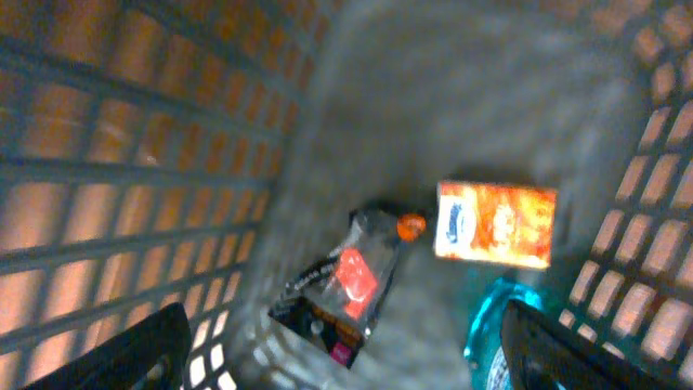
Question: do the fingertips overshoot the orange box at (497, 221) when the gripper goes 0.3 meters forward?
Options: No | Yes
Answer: Yes

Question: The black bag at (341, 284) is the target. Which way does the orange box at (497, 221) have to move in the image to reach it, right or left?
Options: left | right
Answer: left

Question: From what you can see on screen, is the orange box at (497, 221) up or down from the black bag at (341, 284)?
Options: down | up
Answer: up

